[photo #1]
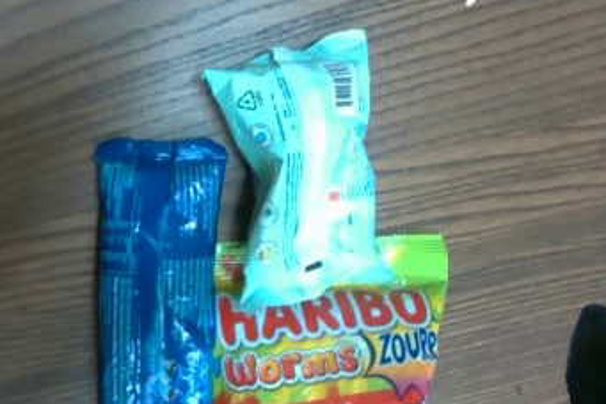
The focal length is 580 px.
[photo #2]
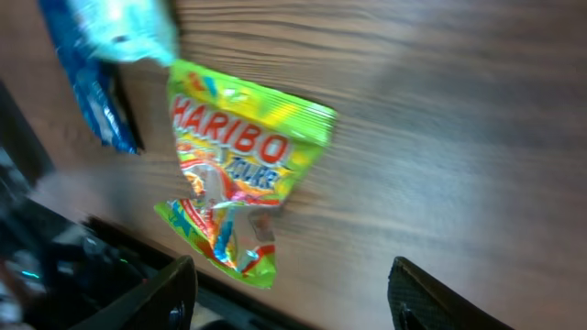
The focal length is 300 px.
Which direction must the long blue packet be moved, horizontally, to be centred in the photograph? right
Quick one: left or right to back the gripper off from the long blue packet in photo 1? right
